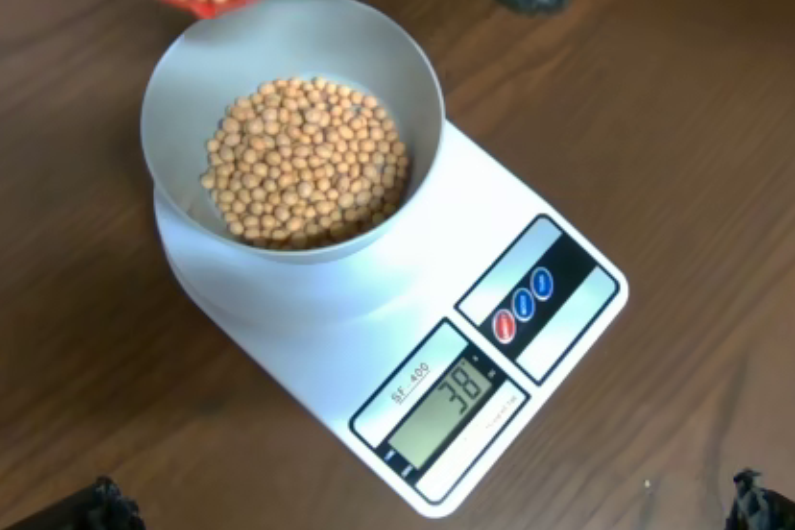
For a 4.3 inches opening, is the scale @ (x=450, y=287) narrow enough? Yes or no?
=> no
How far is the scale @ (x=450, y=287) from where the picture was taken? Answer in inches. Round it. Just the number.
=> 12
Report the longest visible dimension of the scale @ (x=450, y=287). Answer in inches. Round it. Just the number.
=> 9
